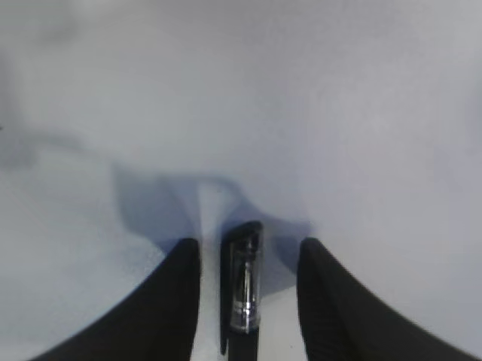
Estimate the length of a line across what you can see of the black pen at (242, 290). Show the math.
True span ≈ 1.2 cm
Endpoints: (221, 290), (259, 291)
Span in pixels = √((259 − 221)² + (291 − 290)²) = 38 px
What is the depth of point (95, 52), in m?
0.092
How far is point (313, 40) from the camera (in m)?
0.097
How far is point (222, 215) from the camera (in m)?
0.109
